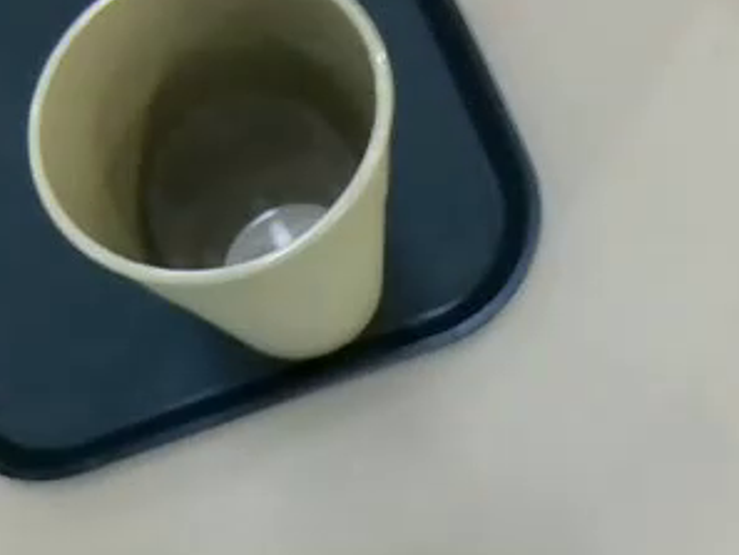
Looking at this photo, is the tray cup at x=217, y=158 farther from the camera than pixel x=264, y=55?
Yes
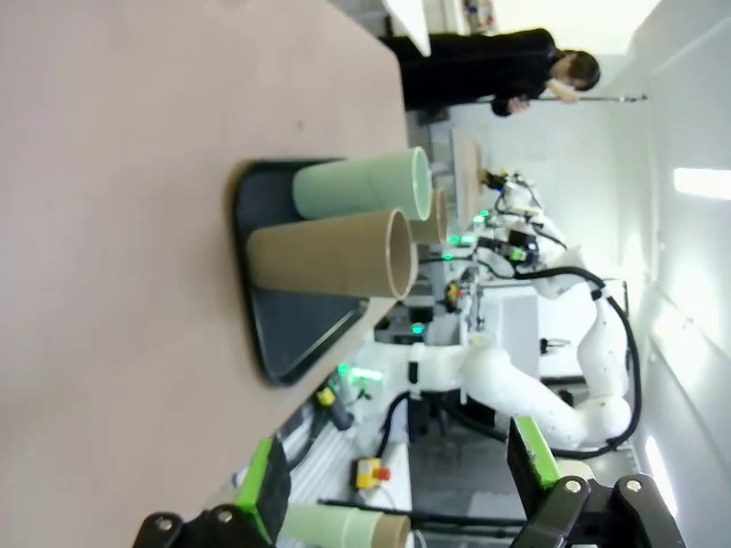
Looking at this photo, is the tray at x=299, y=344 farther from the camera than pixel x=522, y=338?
No
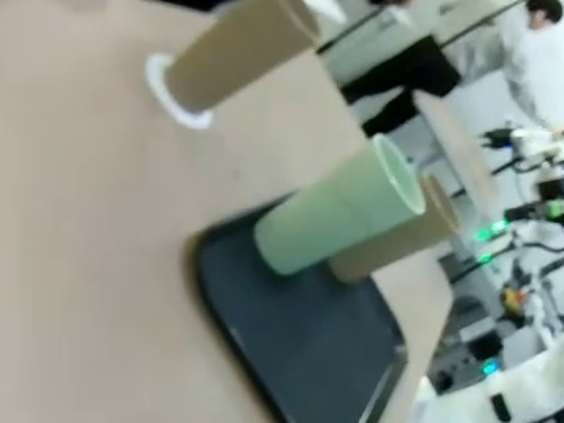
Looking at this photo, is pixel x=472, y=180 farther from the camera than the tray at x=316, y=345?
Yes
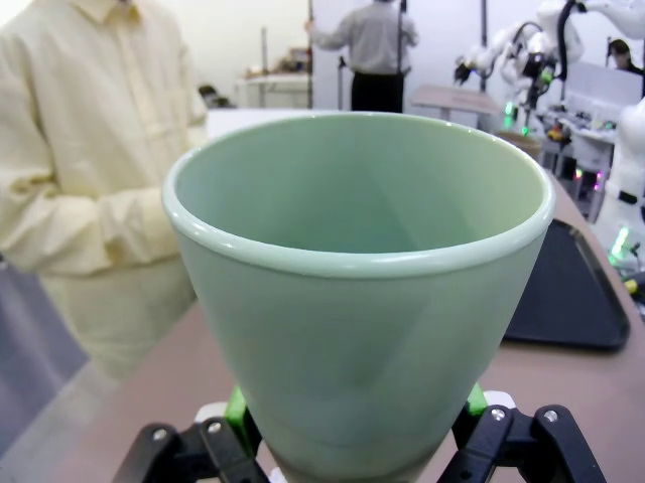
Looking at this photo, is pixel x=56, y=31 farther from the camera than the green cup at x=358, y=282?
Yes
